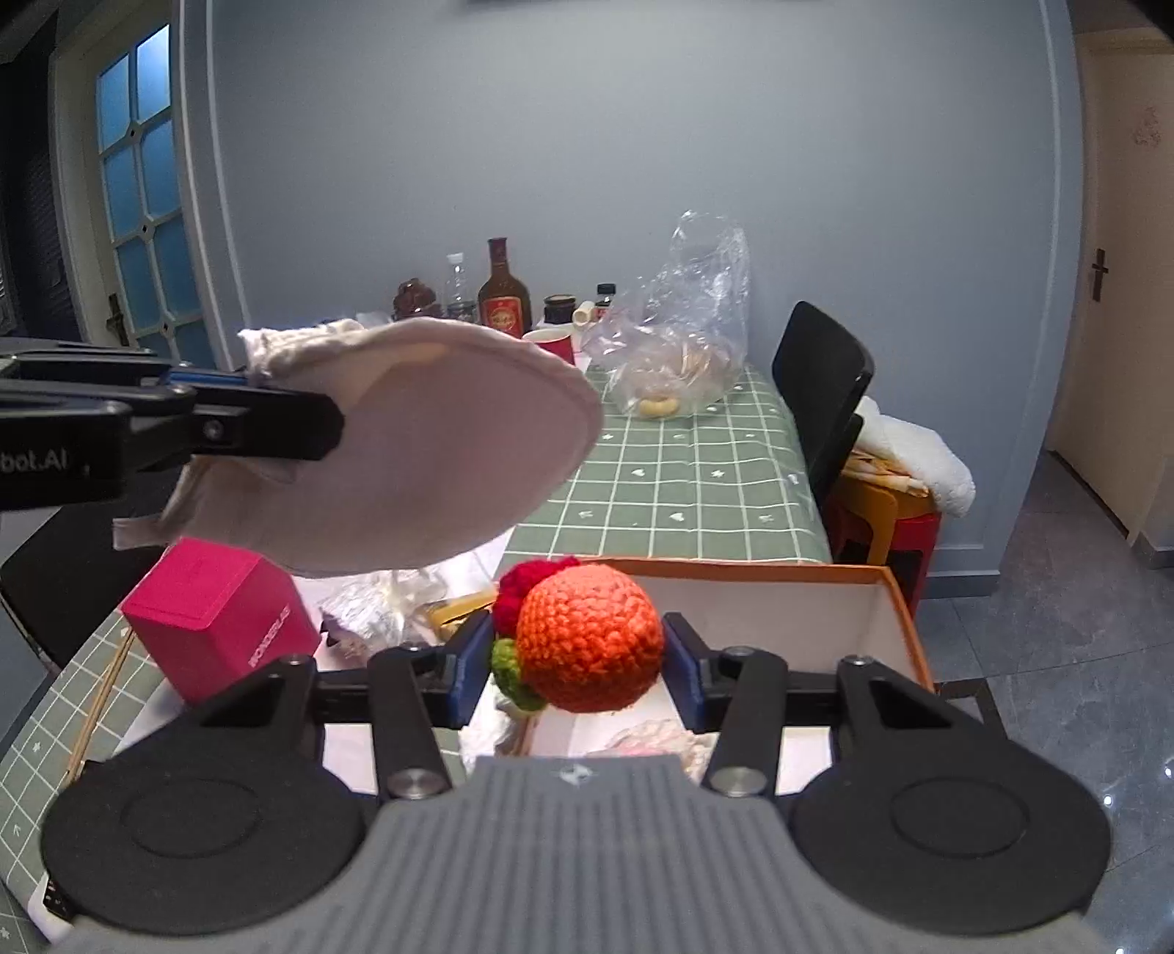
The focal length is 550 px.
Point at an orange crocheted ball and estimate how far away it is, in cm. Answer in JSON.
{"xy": [588, 647], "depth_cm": 12.5}
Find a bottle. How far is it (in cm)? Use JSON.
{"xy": [503, 299], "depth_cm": 94.9}
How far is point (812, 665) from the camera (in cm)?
37.5
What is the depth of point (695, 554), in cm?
52.7
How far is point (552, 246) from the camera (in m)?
1.040
